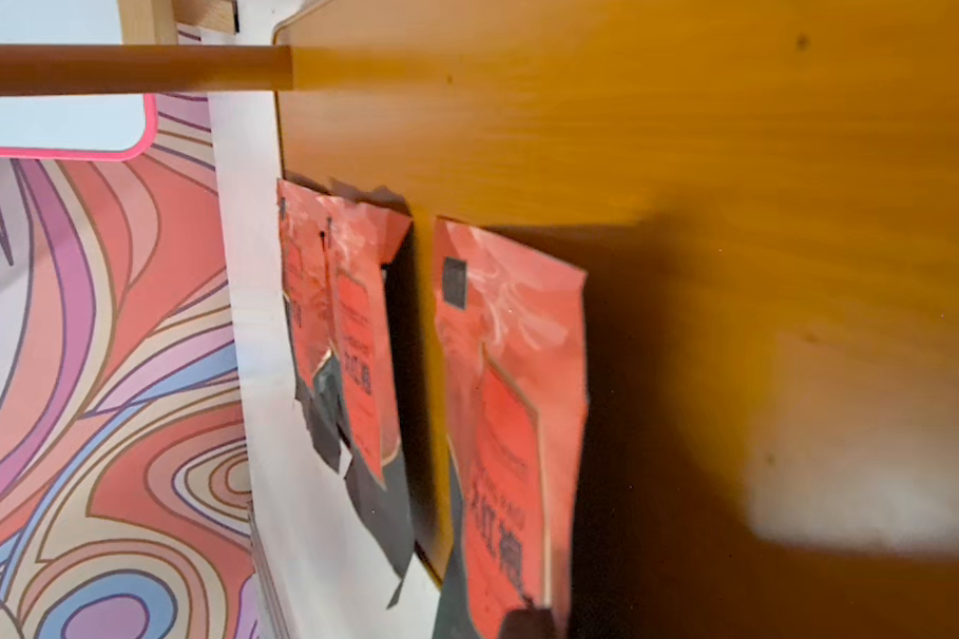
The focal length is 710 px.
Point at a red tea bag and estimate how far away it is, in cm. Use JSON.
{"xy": [366, 232], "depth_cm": 17.7}
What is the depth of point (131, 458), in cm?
71.1
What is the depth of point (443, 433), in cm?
15.9
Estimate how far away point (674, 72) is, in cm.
7.7
